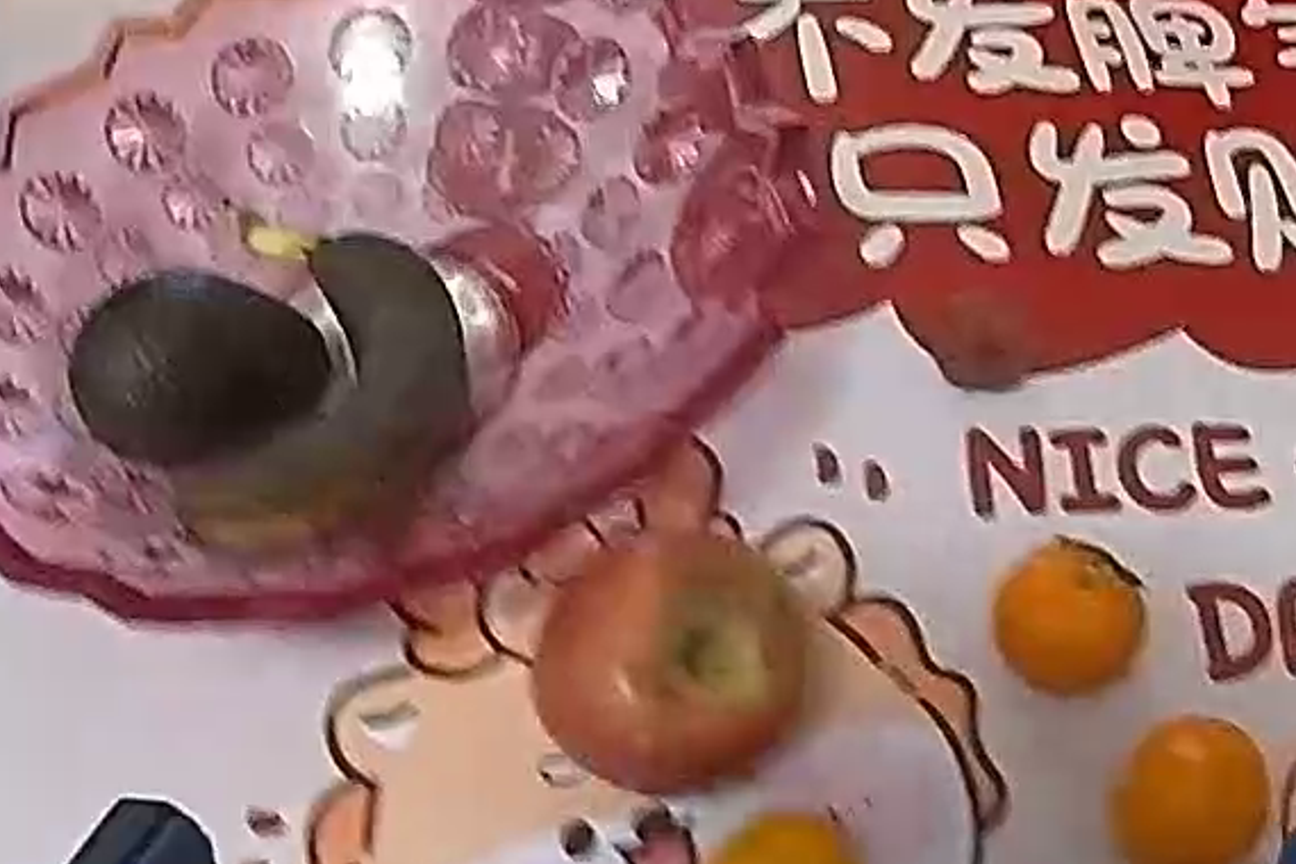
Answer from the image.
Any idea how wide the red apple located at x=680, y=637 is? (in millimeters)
63 mm
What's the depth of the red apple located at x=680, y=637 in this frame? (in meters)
0.315 m
